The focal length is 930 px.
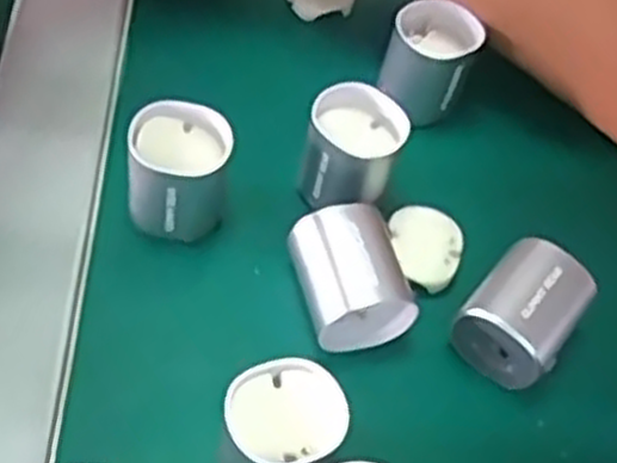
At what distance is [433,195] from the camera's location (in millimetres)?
320

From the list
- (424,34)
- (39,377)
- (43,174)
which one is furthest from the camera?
(424,34)

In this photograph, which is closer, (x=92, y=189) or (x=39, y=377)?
(x=39, y=377)

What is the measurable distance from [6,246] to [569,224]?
0.184 meters

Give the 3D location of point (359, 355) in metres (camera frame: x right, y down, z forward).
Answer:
(0.016, 0.038, 0.284)

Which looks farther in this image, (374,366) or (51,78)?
(51,78)

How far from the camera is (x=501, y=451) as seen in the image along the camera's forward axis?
0.272 meters

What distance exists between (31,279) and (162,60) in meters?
0.103

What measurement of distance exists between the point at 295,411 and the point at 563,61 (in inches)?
6.38

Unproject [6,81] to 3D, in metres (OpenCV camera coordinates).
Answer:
(-0.105, -0.052, 0.324)

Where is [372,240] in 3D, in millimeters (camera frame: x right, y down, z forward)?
(19, 3, 275)

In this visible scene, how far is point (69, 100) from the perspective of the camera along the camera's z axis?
324mm

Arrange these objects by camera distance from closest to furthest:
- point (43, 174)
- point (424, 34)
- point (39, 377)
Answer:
point (39, 377), point (43, 174), point (424, 34)

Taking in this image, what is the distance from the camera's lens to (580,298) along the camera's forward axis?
0.926 feet

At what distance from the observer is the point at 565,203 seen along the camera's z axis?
320 millimetres

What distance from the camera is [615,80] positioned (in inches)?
12.50

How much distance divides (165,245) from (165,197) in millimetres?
23

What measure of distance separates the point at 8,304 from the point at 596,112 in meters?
0.206

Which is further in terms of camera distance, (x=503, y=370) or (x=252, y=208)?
(x=252, y=208)

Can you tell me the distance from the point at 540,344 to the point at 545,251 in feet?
0.103

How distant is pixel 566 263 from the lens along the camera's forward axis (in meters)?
0.283

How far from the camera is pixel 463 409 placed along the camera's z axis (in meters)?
0.279

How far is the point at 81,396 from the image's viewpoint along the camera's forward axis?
26.6 cm
